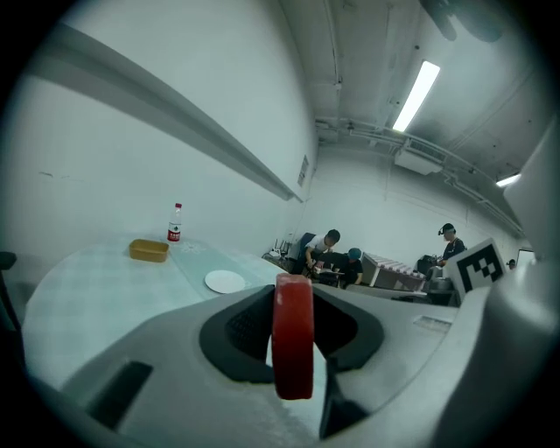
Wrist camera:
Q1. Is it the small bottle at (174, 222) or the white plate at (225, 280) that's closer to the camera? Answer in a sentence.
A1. When the small bottle at (174, 222) and the white plate at (225, 280) are compared by distance to the camera, the closer is the white plate.

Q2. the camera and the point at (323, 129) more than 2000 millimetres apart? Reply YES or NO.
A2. YES

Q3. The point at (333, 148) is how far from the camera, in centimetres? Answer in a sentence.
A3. The point at (333, 148) is at a depth of 293.5 centimetres.

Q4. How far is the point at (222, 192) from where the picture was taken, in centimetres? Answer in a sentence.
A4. In this image, the depth of the point at (222, 192) is roughly 105.5 centimetres.

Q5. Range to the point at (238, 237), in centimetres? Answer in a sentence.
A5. The camera is separated from the point at (238, 237) by 143.5 centimetres.

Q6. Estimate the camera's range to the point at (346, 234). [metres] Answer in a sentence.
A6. The distance between the lens and the point at (346, 234) is 2.856 metres.

